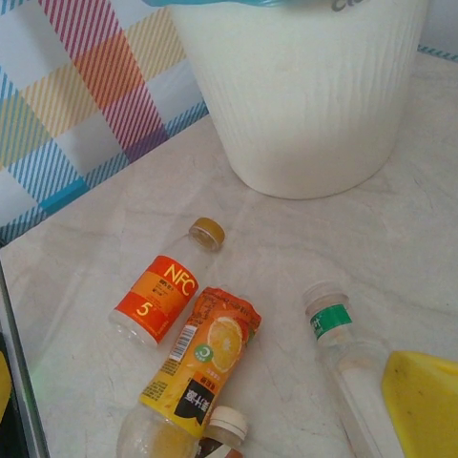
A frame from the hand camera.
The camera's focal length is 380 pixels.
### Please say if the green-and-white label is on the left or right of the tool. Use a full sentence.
From the hand's current position, the green-and-white label is to the right.

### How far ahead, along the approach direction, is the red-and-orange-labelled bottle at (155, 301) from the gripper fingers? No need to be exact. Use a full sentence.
In the pointing direction, the distance still to close between the jaws and the red-and-orange-labelled bottle at (155, 301) is 23cm.

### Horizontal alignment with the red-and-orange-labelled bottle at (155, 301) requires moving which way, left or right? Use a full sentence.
The side of the gripper that the red-and-orange-labelled bottle at (155, 301) is on is the left.

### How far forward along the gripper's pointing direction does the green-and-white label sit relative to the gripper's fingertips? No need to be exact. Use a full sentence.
Along where the gripper points, the separation between its tips and the green-and-white label is 19cm.

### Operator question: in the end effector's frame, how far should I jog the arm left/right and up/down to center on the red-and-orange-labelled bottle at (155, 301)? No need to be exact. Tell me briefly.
The gripper should go 4cm to the left and 15cm down.

